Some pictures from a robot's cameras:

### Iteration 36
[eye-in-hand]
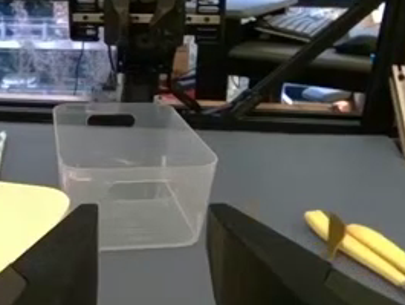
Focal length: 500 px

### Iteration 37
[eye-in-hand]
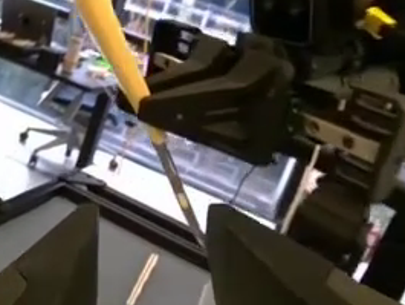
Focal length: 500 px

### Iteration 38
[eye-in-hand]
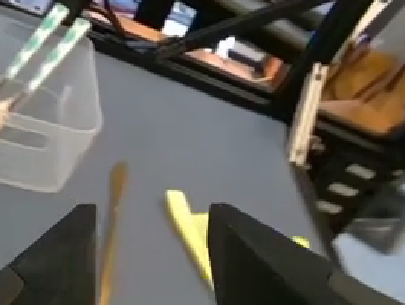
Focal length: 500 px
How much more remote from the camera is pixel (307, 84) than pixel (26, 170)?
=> Roughly 13.8in.
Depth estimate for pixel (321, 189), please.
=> Around 34.7in.
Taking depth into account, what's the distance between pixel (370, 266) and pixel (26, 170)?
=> The distance is about 79.0in.
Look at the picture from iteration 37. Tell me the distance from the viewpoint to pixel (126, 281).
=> About 23.0in from the camera.
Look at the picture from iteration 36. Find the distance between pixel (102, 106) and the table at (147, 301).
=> Around 10.4in, point to point.
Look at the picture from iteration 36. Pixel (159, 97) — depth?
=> Looks like 31.4in.
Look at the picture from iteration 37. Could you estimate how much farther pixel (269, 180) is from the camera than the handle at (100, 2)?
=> Just about 123.4in.
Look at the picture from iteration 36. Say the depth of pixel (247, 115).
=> The camera is 31.0in from pixel (247, 115).
